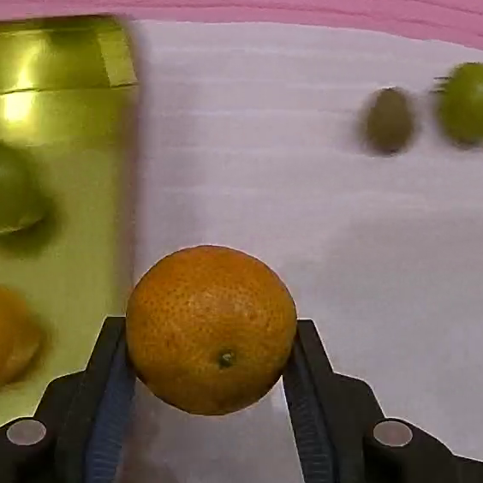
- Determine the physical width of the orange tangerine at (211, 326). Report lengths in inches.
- 1.4 in or so.
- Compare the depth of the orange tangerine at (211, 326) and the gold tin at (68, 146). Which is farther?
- The gold tin.
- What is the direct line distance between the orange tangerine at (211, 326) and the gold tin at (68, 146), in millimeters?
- The distance is about 150 mm.
